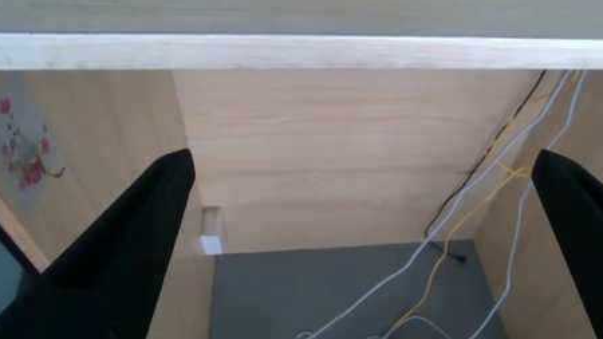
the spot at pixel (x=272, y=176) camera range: 99.6 cm
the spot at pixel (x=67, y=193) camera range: 40.6 cm
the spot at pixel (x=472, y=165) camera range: 102.3 cm
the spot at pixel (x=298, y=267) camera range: 119.3 cm
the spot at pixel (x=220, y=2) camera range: 23.6 cm
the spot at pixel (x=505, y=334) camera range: 108.2 cm
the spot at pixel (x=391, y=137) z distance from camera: 94.2 cm
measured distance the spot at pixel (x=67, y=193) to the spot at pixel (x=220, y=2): 25.7 cm
